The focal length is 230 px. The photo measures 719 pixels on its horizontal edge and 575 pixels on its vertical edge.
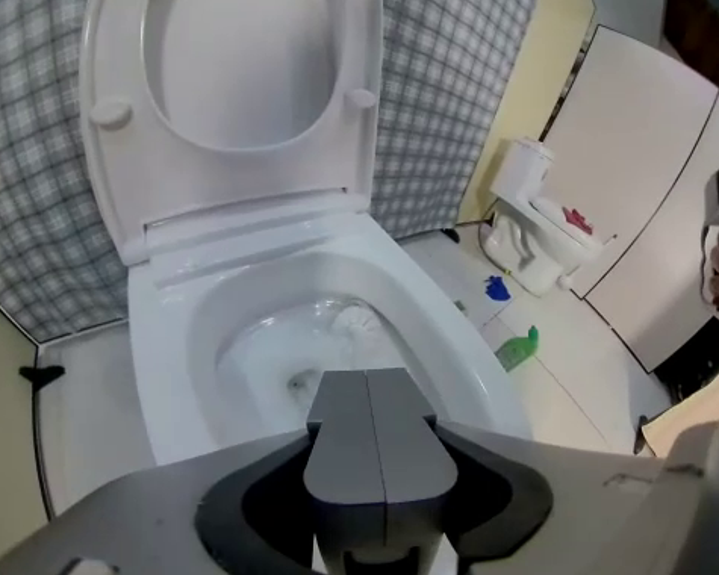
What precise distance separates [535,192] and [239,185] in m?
1.326

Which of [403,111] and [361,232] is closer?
[361,232]

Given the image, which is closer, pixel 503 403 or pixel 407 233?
pixel 503 403

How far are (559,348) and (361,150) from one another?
1.183 m

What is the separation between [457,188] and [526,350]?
0.836m

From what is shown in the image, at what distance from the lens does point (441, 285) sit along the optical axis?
38.25 inches

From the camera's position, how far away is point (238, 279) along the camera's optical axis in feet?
0.872

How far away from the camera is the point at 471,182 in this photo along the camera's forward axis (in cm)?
109.8

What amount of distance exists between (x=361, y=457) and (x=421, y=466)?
21 mm

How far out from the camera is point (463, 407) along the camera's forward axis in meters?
0.214

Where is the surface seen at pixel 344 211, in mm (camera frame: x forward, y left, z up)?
(358, 24, 123)

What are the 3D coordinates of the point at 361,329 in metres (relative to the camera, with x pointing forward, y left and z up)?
(0.390, -0.003, -0.072)

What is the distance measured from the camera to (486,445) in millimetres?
64

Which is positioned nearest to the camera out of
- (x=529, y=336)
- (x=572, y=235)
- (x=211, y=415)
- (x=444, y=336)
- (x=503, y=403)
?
(x=211, y=415)

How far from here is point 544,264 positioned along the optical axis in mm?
1004

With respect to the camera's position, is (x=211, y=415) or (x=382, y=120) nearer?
(x=211, y=415)

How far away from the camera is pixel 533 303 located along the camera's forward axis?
1036 millimetres

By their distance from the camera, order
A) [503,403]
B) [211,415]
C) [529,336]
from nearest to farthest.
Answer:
[211,415] < [503,403] < [529,336]

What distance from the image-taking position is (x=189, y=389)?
0.157m

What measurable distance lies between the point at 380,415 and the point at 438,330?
182 mm

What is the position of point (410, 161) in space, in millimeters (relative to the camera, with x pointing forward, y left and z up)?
(769, -185, 464)

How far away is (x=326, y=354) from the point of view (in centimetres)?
37.4

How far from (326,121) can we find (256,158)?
0.102m
